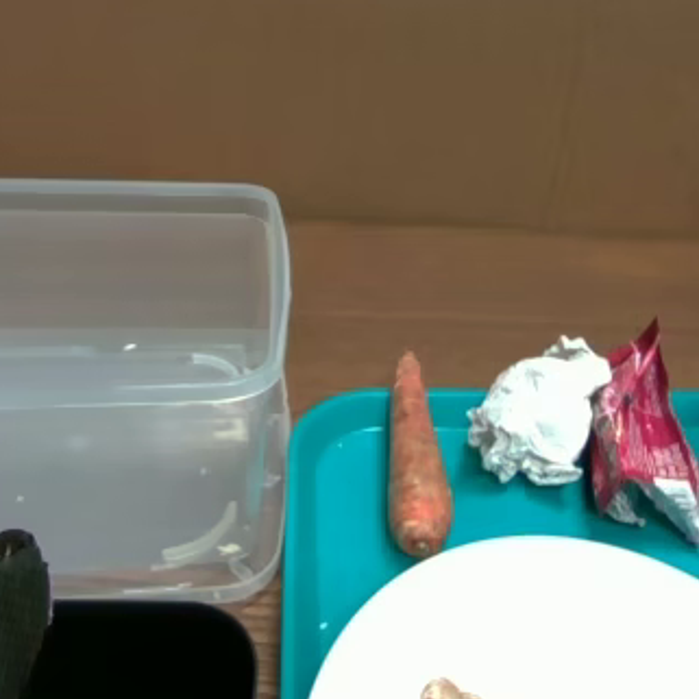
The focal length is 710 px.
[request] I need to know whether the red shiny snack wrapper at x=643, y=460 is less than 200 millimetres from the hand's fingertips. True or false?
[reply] False.
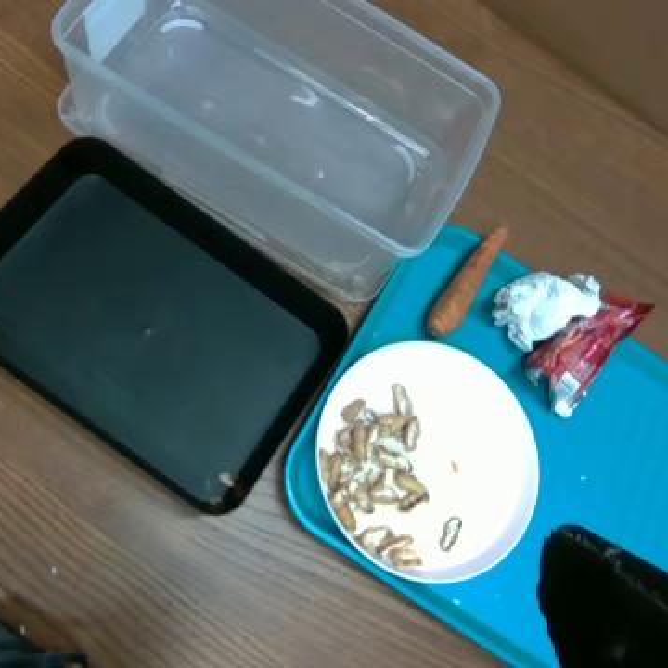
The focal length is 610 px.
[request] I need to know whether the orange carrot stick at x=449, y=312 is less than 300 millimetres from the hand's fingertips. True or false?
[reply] False.
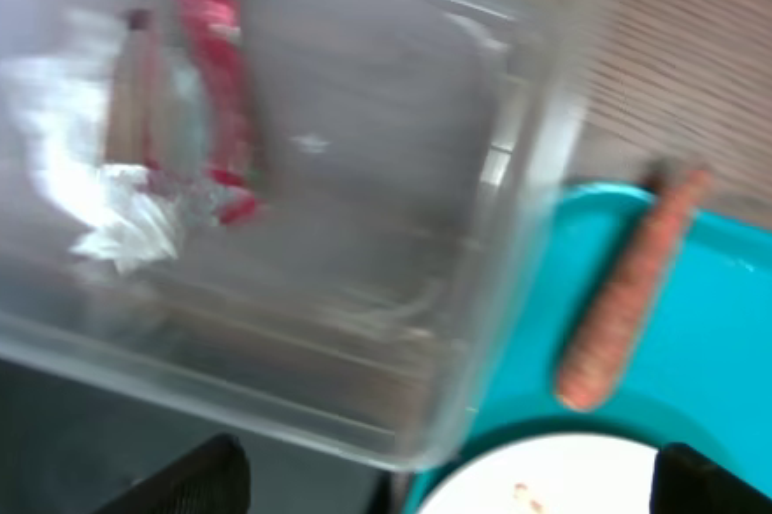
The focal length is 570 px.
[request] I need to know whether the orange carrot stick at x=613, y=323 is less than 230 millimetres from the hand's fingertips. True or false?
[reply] True.
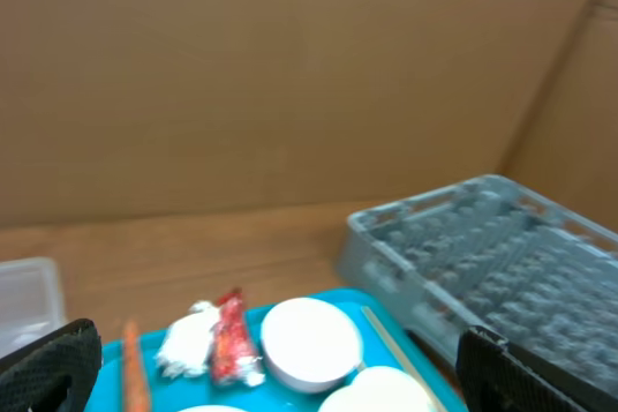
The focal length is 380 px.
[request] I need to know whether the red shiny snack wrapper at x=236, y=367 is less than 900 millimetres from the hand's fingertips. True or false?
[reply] True.
